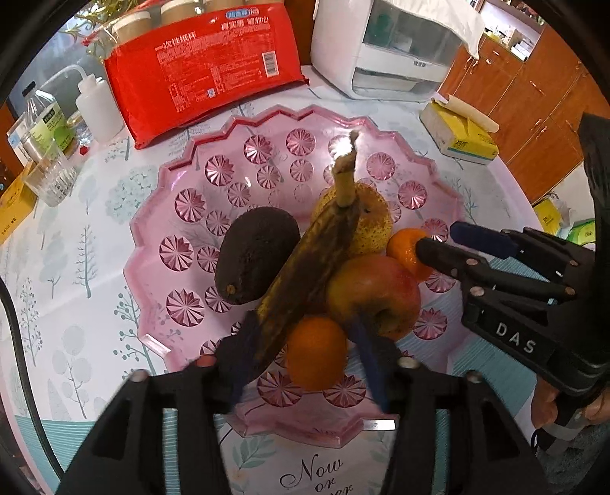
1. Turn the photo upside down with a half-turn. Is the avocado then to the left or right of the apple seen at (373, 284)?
Right
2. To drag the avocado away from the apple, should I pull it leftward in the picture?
Yes
